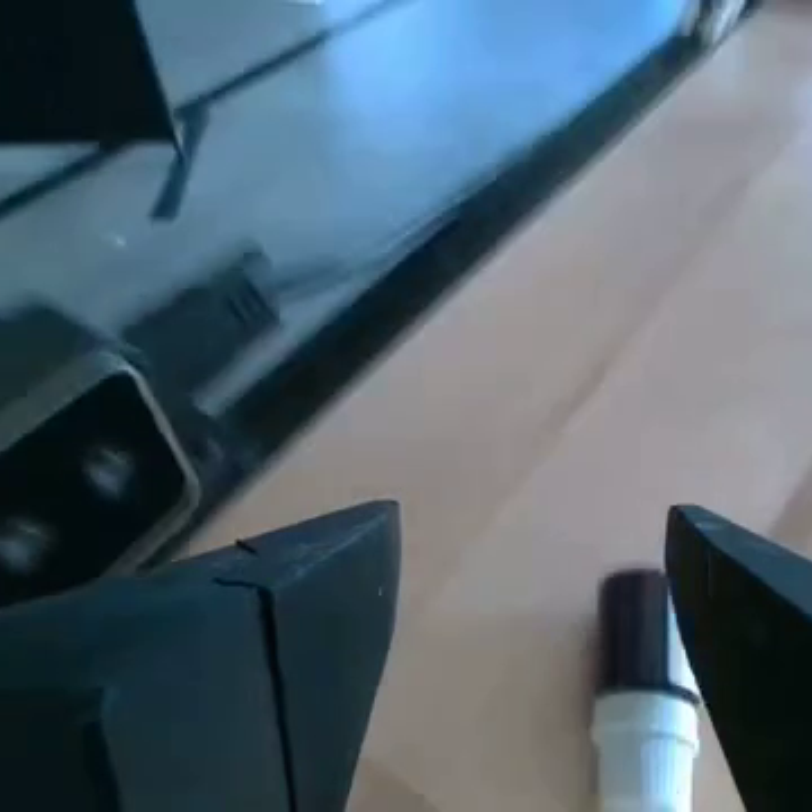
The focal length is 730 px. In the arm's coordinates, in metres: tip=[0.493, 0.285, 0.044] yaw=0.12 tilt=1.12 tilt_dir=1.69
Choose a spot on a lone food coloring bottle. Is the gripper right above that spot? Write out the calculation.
Lone food coloring bottle: pixel (641, 680)
Going straight down, the gripper lands at: (527, 657)
Error right in the picture ≈ 0.019 m
Error up in the picture ≈ -0.007 m
Picture right, in the arm's axes = (cos(yaw), sin(yaw)) = (cos(0.12), sin(0.12)) = (0.993, 0.120)
Picture up, in the arm's axes = (-sin(yaw), cos(yaw)) = (-0.120, 0.993)
Move = error right × picture right + error up × picture up = 0.019 × (0.993, 0.120) + (-0.007) × (-0.120, 0.993) = (0.020, -0.005) m
Target = tip + move = (0.493, 0.285) + (0.020, -0.005) = (0.513, 0.280) m
Length of the move = √(0.020² + (-0.005)²) = 0.021 m
Lined up (within 0.02 m)? 0.021 ≥ 0.02, so no
